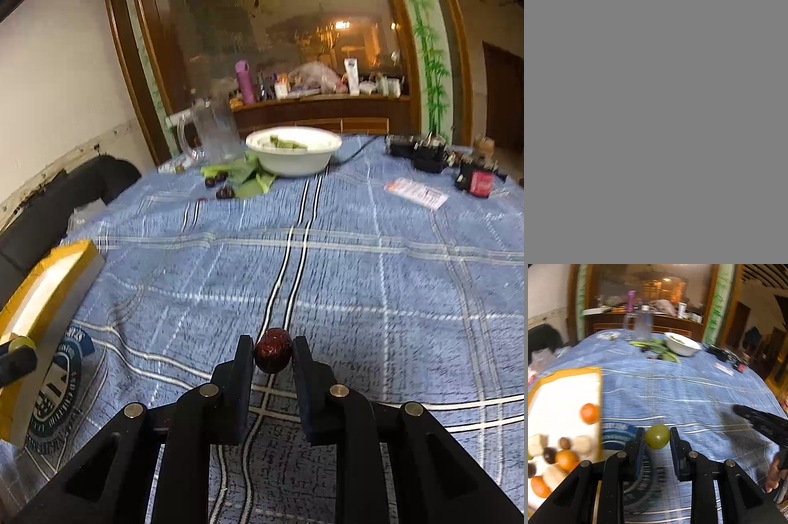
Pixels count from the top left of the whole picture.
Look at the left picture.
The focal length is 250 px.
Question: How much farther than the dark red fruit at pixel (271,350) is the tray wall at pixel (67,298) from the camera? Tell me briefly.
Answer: The tray wall at pixel (67,298) is 118mm farther back.

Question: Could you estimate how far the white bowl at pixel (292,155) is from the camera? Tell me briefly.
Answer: It's about 321mm away.

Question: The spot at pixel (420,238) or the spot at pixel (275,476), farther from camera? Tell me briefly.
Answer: The spot at pixel (420,238) sits farther back.

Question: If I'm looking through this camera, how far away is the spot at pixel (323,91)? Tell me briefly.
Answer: Roughly 835mm.

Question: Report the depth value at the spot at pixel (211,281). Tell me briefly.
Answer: 224mm, roughly.

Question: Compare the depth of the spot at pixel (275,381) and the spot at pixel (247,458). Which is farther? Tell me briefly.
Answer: Probably the spot at pixel (275,381).

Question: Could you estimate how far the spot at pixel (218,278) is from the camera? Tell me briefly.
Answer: Somewhere near 226mm.

